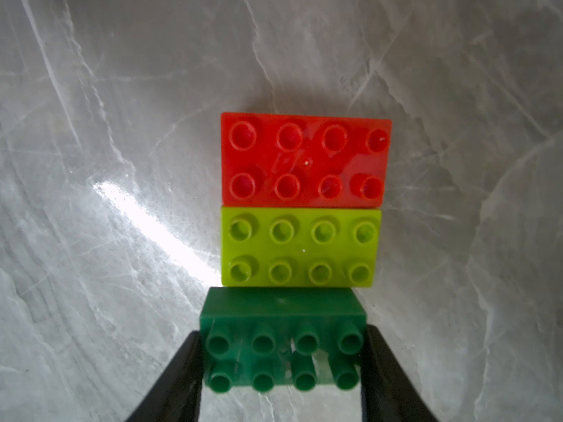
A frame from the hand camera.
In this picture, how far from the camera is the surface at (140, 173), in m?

0.120 metres

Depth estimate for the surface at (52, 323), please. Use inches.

5.2 inches

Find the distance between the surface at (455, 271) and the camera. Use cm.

15.2 centimetres

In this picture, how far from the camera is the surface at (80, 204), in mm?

120 millimetres

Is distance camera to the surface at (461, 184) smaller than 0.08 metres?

nope

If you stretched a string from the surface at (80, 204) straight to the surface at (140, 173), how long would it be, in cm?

3.7 centimetres

